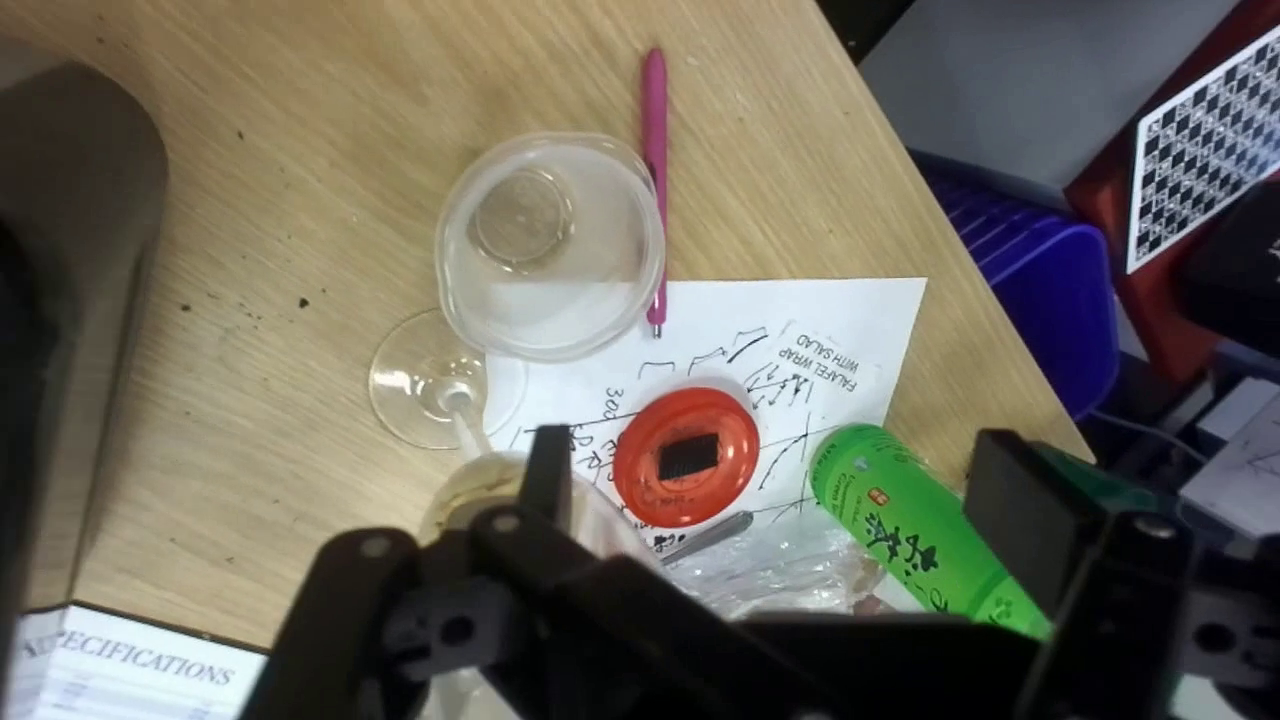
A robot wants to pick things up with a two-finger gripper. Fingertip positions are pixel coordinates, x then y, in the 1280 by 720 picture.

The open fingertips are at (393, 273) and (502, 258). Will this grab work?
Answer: Yes

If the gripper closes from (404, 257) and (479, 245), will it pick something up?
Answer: Yes

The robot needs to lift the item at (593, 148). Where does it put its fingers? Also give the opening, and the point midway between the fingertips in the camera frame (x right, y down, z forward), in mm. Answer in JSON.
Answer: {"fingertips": [[556, 224], [685, 201]], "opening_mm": 63, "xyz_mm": [-8, -68, 333]}

